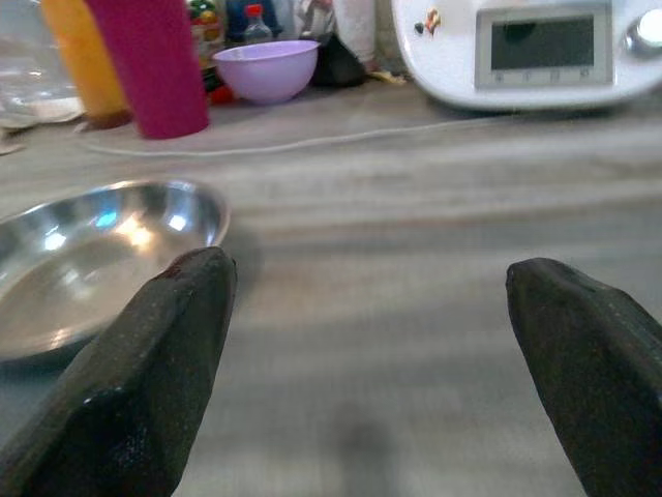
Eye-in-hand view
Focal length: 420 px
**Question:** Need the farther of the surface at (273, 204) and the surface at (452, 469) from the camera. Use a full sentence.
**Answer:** Measured from the camera, the farther of the surface at (273, 204) and the surface at (452, 469) is the surface at (273, 204).

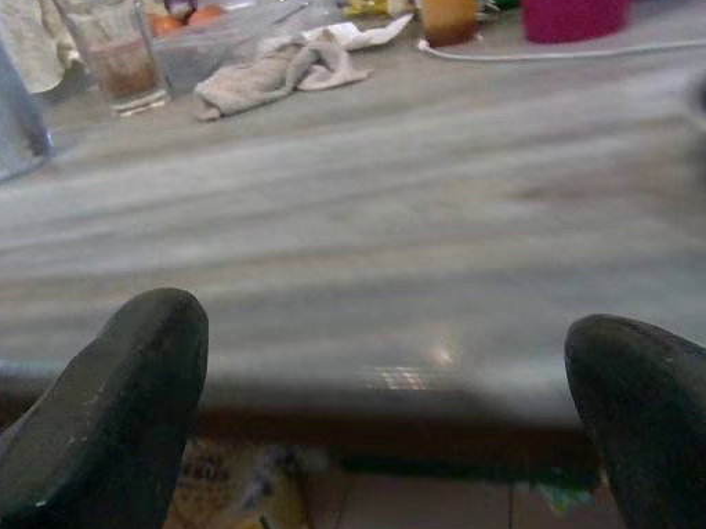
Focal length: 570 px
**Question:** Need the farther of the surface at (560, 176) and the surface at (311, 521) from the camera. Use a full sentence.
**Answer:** Measured from the camera, the farther of the surface at (560, 176) and the surface at (311, 521) is the surface at (311, 521).

